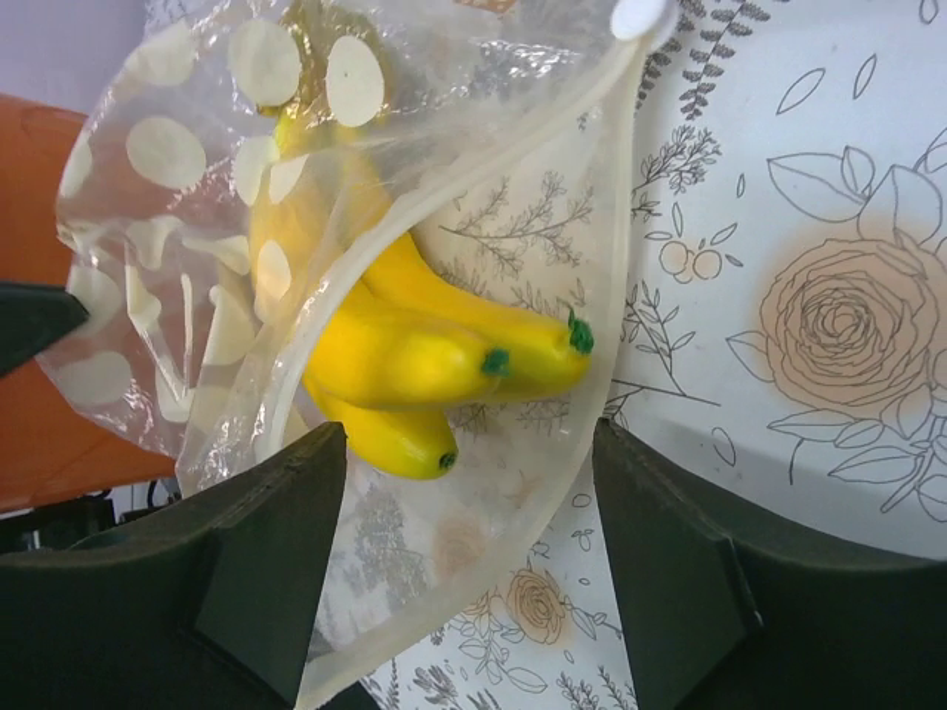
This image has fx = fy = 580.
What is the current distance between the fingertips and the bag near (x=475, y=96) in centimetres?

Roughly 13.3 centimetres.

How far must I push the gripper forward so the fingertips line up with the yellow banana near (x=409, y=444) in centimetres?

Roughly 1.5 centimetres.

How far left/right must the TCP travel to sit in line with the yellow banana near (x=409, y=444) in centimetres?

Left: 1.9 centimetres.

